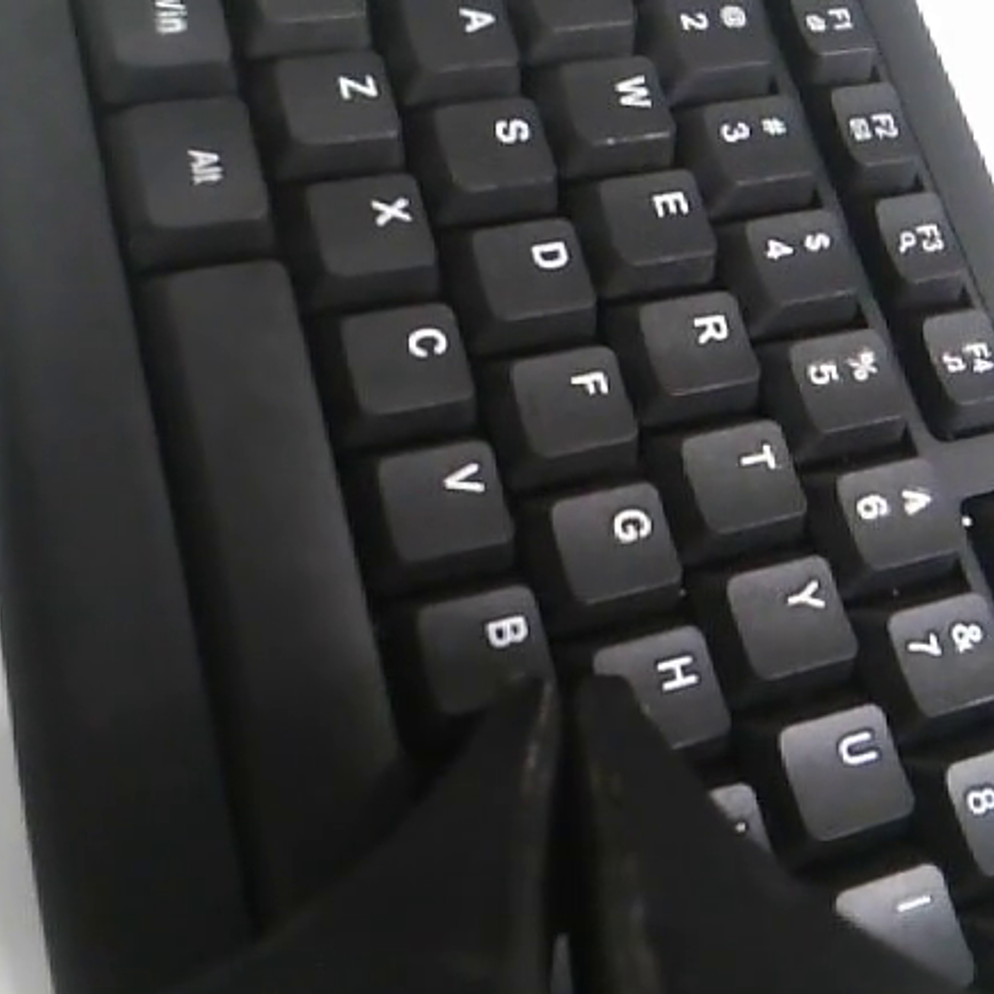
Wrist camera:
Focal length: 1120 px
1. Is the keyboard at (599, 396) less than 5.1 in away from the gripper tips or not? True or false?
true
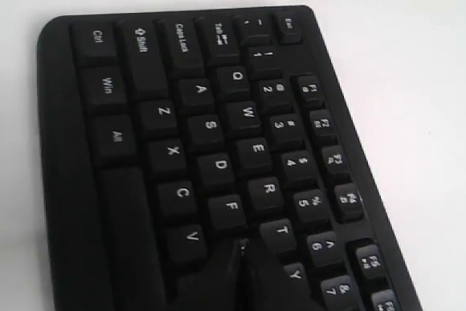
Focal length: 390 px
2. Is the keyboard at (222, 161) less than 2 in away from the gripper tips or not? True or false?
false
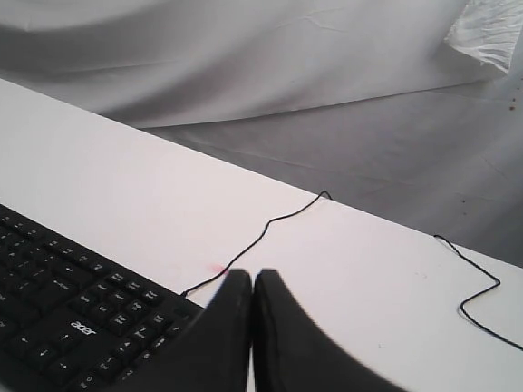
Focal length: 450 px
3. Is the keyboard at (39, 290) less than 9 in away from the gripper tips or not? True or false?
false
